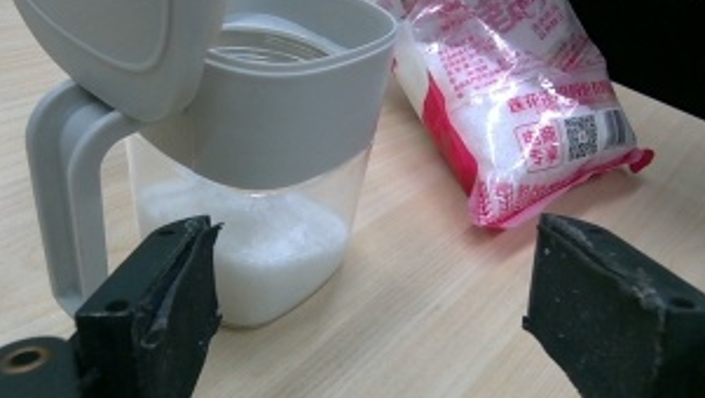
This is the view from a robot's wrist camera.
(1) Of point (598, 186) and point (621, 256), which lies nearer to the camera? Tell me briefly.
Solution: Point (621, 256), I think.
(2) Tell me how far into the scene point (291, 146) sits, measured from the camera. Give it in cm. Tell me briefly.
Solution: Looks like 13.5 cm.
(3) How far is point (666, 347) to point (621, 256)? Give it in cm. Tell me briefly.
Solution: Around 1.8 cm.
(4) Point (483, 239) or point (666, 347), farther from camera? Tell me briefly.
Solution: Point (483, 239), by depth.
(5) Please tell me whether point (176, 394) or point (324, 331) is farther from the camera. Tell me briefly.
Solution: Point (324, 331) is the farther one.
